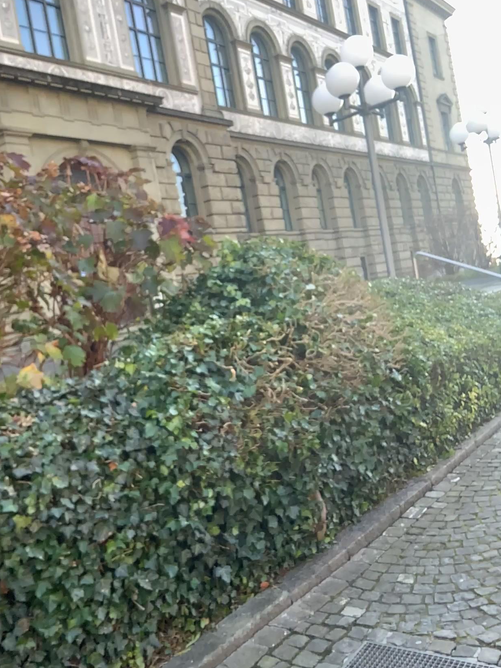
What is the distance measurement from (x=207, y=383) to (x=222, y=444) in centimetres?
33

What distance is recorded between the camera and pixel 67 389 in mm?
3026

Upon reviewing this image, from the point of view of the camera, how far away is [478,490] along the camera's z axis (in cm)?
453

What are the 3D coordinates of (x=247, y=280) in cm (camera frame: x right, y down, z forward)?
(-2, -37, 453)

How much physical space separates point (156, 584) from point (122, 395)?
859 millimetres

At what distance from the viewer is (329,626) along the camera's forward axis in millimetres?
3049

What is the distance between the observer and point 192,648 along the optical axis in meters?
2.92

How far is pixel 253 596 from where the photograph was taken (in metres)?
3.32

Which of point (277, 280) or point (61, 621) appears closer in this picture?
point (61, 621)

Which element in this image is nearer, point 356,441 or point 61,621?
point 61,621

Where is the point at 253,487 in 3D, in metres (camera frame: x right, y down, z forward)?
(0.02, 0.81, 3.48)

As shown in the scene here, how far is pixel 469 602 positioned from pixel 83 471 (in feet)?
6.20

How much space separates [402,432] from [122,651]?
280cm

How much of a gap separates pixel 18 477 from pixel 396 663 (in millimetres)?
1689

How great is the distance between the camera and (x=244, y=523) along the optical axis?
11.3ft

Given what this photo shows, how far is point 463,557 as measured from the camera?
141 inches

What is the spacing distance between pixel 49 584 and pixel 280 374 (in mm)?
1832

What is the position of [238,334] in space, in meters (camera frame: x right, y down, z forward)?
(-0.07, 0.00, 3.71)

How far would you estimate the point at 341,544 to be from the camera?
3.92 meters

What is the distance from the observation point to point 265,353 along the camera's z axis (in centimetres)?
377
